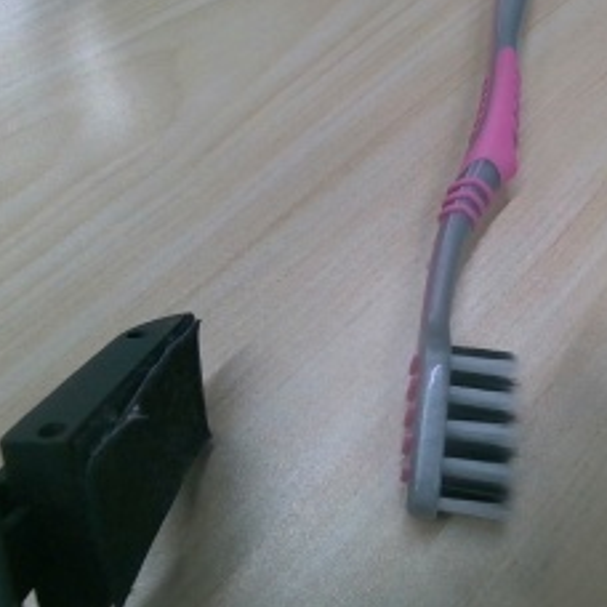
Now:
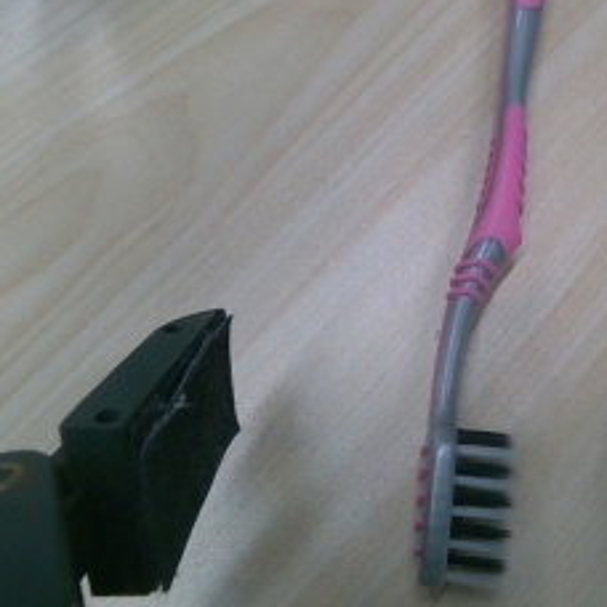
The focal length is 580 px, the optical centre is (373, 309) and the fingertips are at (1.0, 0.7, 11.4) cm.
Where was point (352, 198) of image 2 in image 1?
[340, 140]
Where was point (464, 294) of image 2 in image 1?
[458, 211]
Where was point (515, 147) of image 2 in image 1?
[508, 81]
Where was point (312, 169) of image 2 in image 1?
[300, 114]
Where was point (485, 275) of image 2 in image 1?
[481, 196]
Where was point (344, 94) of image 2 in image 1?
[335, 52]
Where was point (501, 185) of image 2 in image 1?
[495, 113]
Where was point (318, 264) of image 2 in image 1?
[301, 198]
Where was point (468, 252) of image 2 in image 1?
[462, 174]
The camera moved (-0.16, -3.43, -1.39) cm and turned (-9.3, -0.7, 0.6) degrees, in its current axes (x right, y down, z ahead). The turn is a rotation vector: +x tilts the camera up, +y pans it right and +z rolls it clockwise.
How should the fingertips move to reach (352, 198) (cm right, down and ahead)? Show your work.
In image 1: (340, 140)
Lens distortion: small
Corrected for the turn = (340, 140) rotated by (9.3, 0.7, -0.6) degrees = (343, 32)
Shift in y = 32 - 198 = -166 px
Pixels from centre = 32 - 309 = -277 px
Depth = (focal length × move down - pixels from centre × move ahead) / shift = (580 × (-3.43) - (-277) × (-1.39)) / (-166) = (-1989.4 - 385.03) / (-166) = -2374.43 / (-166) = 14.3 cm
Right of the camera = (x - centre x) × depth / focal length = (352 - 373) × 14.3 / 580 = -0.5 cm
Down from the camera = (y - centre y) × depth / focal length = (198 - 309) × 14.3 / 580 = -2.7 cm
From the fingertips = (right, down, depth) - fingertips = (-0.5, -2.7, 14.3) - (1.0, 0.7, 11.4) = (-1.5, -3.4, 2.9) cm
Between the fingers? no
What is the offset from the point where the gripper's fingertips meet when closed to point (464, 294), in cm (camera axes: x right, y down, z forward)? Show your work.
In image 1: (458, 211)
Lens distortion: small
Corrected for the turn = (458, 211) rotated by (9.3, 0.7, -0.6) degrees = (467, 109)
Shift in y = 109 - 294 = -185 px
Pixels from centre = 109 - 309 = -200 px
Depth = (focal length × move down - pixels from centre × move ahead) / shift = (580 × (-3.43) - (-200) × (-1.39)) / (-185) = (-1989.4 - 278) / (-185) = -2267.4 / (-185) = 12.3 cm
Right of the camera = (x - centre x) × depth / focal length = (464 - 373) × 12.3 / 580 = 1.9 cm
Down from the camera = (y - centre y) × depth / focal length = (294 - 309) × 12.3 / 580 = -0.3 cm
From the fingertips = (right, down, depth) - fingertips = (1.9, -0.3, 12.3) - (1.0, 0.7, 11.4) = (0.9, -1.0, 0.9) cm
Between the fingers? maybe
